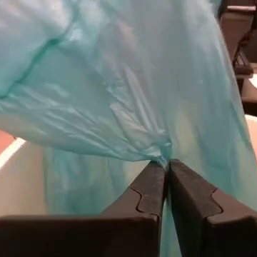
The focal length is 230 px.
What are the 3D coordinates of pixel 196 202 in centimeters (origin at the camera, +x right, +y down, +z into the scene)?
(2.0, 2.2, 6.5)

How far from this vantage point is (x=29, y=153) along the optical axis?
0.190 meters

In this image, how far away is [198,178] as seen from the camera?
81 mm

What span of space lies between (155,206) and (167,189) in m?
0.040

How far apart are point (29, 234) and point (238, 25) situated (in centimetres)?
55.6

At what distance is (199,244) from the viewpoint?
0.064 m

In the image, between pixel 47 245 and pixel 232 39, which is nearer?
pixel 47 245

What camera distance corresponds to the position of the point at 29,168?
18.7 cm

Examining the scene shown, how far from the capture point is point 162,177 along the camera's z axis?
0.085 metres

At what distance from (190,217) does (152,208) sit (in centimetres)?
1.9

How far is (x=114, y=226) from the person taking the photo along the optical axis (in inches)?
1.36

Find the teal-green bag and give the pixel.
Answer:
[160,153]

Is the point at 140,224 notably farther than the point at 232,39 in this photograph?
No

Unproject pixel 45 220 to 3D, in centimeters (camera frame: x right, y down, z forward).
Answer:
(-1.2, 1.4, 3.6)

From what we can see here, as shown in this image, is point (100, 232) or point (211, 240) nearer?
point (100, 232)

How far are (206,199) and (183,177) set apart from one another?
0.017m

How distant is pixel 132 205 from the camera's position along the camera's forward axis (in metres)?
0.063

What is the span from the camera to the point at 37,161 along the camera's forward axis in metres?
0.196
